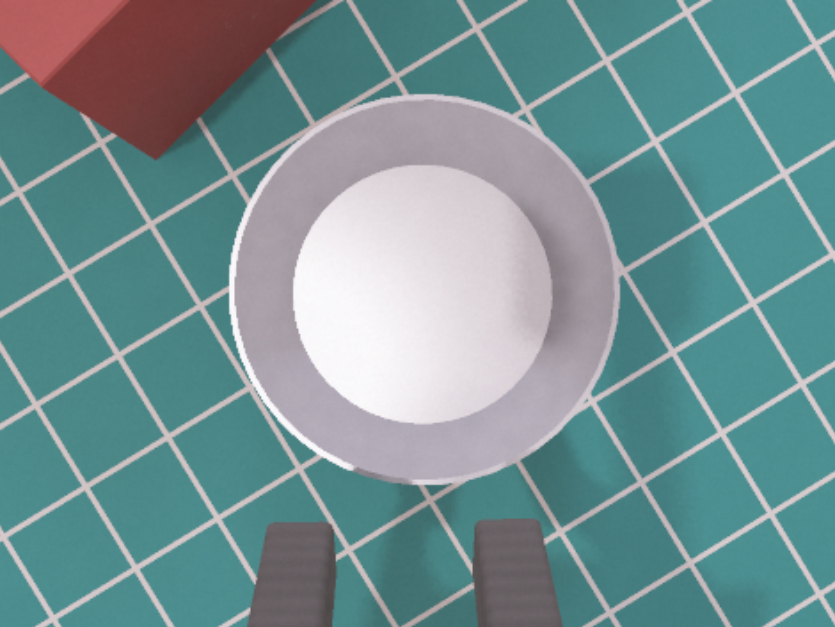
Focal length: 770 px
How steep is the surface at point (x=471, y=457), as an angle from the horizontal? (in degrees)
74°
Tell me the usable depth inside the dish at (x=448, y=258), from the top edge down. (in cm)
2.5 cm
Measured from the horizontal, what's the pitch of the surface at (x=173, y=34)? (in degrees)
90°
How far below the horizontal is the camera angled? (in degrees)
89°
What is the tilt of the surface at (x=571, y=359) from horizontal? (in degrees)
72°
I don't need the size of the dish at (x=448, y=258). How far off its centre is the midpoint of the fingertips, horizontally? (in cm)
4.1 cm
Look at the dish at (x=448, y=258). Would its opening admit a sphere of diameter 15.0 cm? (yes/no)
no
